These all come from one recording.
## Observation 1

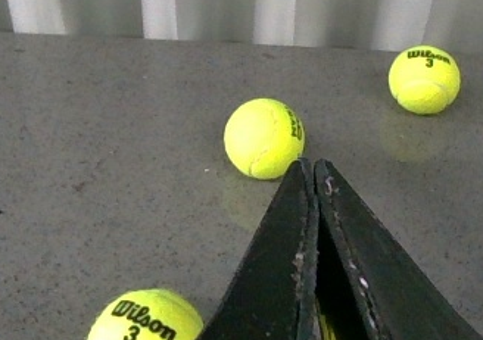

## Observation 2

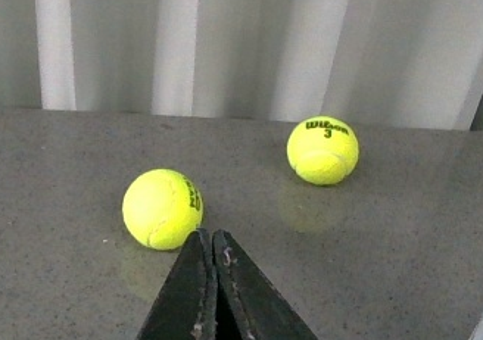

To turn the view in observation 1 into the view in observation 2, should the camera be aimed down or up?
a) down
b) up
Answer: b
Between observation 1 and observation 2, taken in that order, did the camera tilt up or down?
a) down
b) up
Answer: b
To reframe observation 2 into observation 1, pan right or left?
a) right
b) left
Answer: b
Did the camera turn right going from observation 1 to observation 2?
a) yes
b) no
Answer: a
